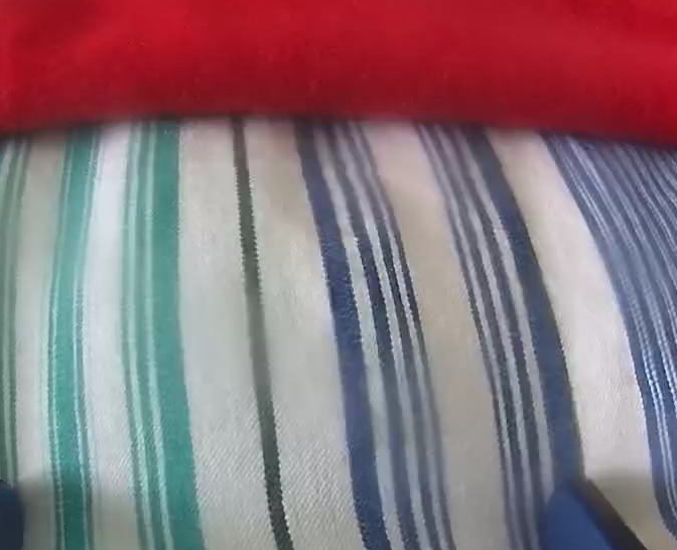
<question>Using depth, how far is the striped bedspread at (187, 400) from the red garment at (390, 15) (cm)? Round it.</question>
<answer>Approximately 10 centimetres.</answer>
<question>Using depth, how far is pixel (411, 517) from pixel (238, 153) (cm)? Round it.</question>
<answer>Approximately 8 centimetres.</answer>
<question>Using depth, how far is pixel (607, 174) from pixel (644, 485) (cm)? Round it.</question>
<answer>Approximately 8 centimetres.</answer>
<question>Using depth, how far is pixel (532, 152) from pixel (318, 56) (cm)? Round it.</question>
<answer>Approximately 5 centimetres.</answer>
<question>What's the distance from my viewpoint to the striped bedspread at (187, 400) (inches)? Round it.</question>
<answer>4 inches or so.</answer>
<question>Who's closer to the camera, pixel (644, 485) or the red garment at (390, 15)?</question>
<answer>The closer one is pixel (644, 485).</answer>
